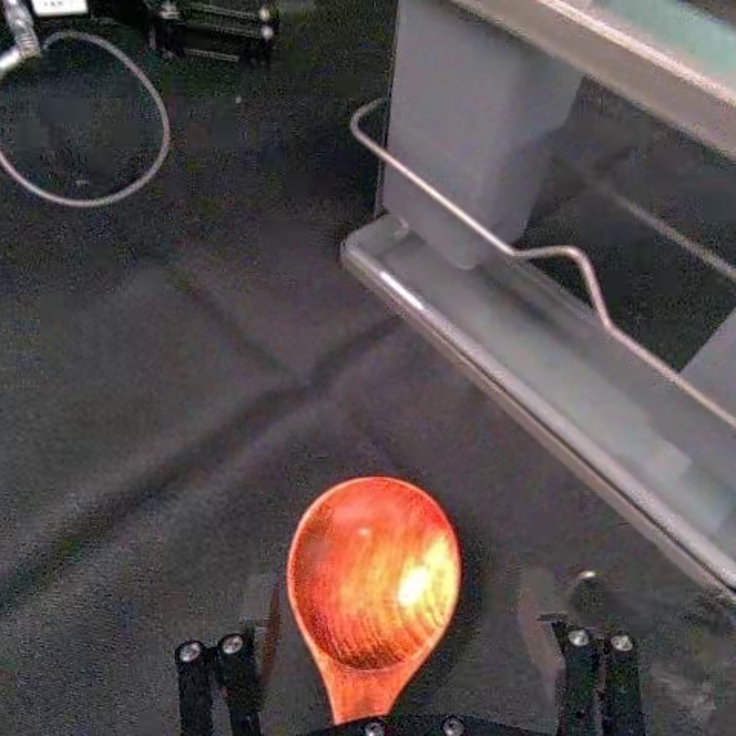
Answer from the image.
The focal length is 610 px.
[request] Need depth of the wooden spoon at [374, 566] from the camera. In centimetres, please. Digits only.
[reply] 22.4
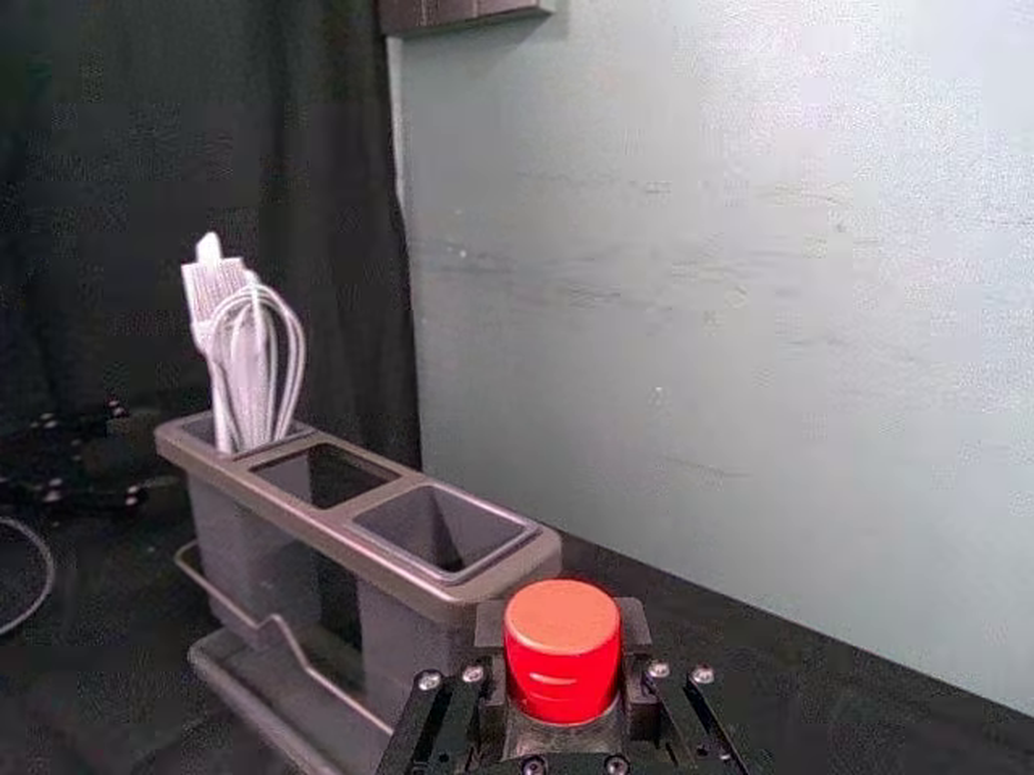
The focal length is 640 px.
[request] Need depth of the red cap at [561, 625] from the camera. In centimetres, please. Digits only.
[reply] 13.9
